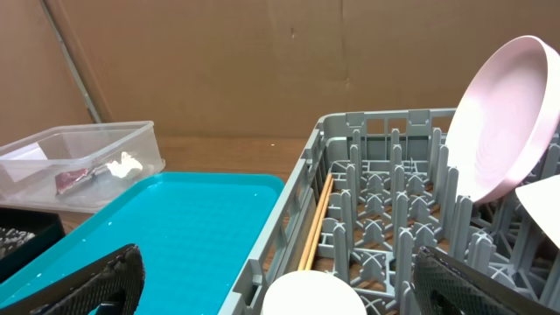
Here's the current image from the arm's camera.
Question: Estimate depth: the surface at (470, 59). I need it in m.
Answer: 0.486 metres.

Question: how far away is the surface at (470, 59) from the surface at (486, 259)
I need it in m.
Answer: 0.412 metres.

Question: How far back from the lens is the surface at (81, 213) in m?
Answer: 0.509 metres.

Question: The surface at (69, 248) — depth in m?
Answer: 0.411 metres.

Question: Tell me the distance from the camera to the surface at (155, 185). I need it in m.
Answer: 0.556 metres.

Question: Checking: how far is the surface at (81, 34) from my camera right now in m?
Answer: 0.759 metres.

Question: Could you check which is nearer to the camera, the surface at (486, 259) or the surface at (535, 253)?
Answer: The surface at (486, 259).

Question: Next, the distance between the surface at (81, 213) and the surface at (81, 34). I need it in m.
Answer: 0.528 metres.

